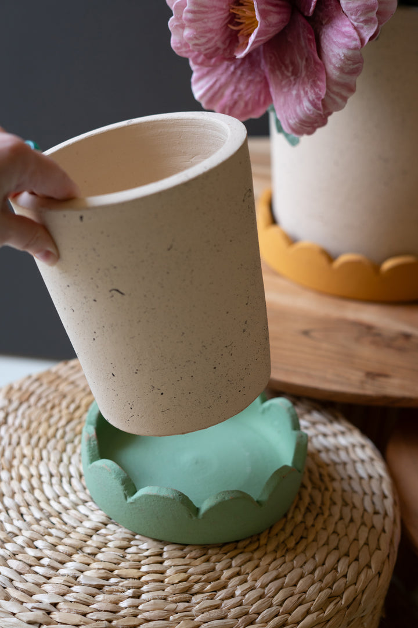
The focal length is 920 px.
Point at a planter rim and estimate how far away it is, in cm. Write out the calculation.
Location: (156, 186)
Edges: (18, 205), (244, 126)
Size in the image = sqrt((244 - 18)**2 + (205 - 126)**2) = 239 px
True size ~ 12.6 cm
Distance = focal length * true size / size in the image = 920 * 12.6 / 239 = 48.5 cm
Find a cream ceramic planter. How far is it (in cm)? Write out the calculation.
Location: (160, 271)
Edges: (145, 117), (178, 431)
Size in the image = sqrt((178 - 145)**2 + (431 - 117)**2) = 316 px
True size ~ 17.4 cm
Distance = focal length * true size / size in the image = 920 * 17.4 / 316 = 50.7 cm
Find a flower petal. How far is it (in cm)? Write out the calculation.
Location: (296, 77)
Edges: (294, 10), (302, 134)
Size in the image = sqrt((302 - 294)**2 + (134 - 10)**2) = 124 px
True size ~ 7.8 cm
Distance = focal length * true size / size in the image = 920 * 7.8 / 124 = 57.9 cm
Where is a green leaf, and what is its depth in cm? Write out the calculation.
Location: (282, 131)
Edges: (269, 107), (296, 146)
Size in the image = sqrt((296 - 269)**2 + (146 - 107)**2) = 47 px
True size ~ 3.3 cm
Distance = focal length * true size / size in the image = 920 * 3.3 / 47 = 64.6 cm
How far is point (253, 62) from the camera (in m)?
0.599
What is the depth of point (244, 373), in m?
0.532
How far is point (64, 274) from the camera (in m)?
0.493
